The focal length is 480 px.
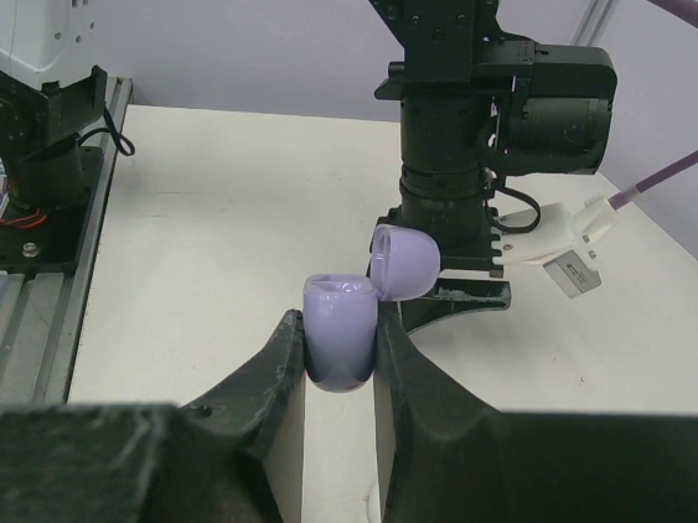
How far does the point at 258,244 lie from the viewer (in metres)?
0.480

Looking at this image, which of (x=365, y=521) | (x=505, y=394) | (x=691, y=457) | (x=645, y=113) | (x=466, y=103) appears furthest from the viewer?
(x=645, y=113)

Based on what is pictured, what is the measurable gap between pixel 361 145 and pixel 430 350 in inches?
14.14

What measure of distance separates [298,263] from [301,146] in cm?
23.4

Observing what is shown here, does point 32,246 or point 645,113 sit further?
point 645,113

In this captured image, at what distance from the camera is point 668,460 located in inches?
1.26

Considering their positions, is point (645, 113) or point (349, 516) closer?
point (349, 516)

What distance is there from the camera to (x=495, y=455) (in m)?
0.042

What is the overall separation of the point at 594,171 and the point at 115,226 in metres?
0.412

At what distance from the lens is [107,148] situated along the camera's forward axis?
552mm

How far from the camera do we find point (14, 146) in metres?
0.390

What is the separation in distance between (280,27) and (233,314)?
485 mm

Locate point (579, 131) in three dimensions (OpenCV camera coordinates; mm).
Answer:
(126, -71, 262)

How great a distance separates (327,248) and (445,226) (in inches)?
7.68

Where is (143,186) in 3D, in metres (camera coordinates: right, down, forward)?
(-0.221, -0.080, 0.516)

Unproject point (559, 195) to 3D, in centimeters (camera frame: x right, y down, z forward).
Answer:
(29.6, -9.3, 67.6)

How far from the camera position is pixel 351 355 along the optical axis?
0.123 meters

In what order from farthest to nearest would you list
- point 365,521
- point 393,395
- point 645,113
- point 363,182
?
point 645,113, point 363,182, point 365,521, point 393,395

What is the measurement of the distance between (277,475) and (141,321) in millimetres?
343

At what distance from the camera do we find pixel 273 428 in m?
0.075

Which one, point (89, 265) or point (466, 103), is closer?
point (466, 103)

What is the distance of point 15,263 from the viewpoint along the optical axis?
1.309 ft

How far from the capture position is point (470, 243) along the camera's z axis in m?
0.328
